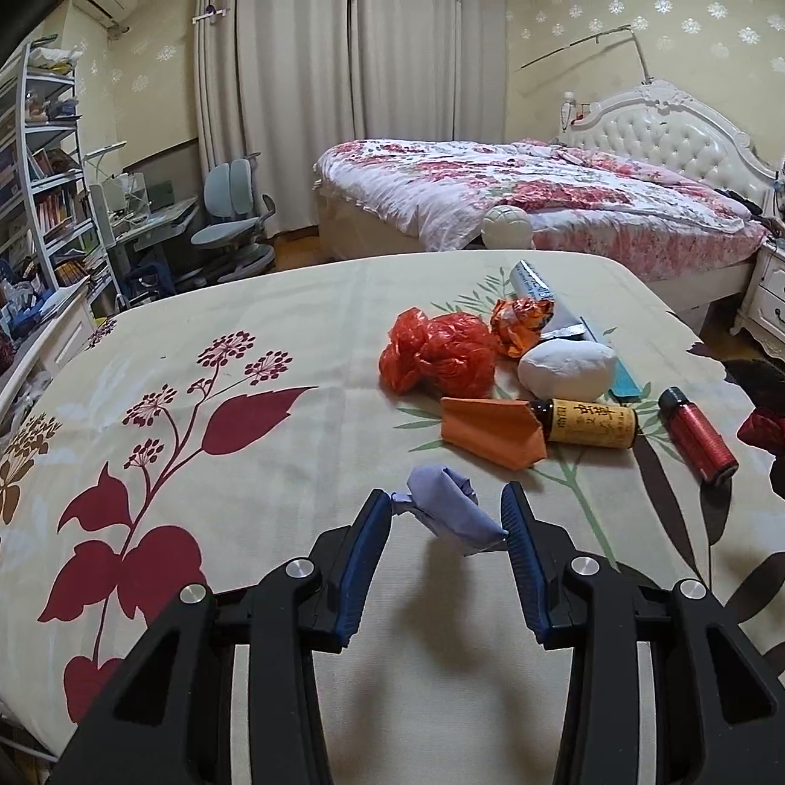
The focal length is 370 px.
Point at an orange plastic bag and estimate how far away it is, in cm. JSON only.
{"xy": [451, 350], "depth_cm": 20.9}
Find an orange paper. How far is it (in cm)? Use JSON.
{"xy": [501, 432], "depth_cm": 18.7}
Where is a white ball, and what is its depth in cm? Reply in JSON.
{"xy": [555, 369], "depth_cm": 20.6}
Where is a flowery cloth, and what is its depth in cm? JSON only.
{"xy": [220, 426], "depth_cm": 21.7}
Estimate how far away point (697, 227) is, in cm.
91.2
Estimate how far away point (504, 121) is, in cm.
259.2
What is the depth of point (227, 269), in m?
1.97
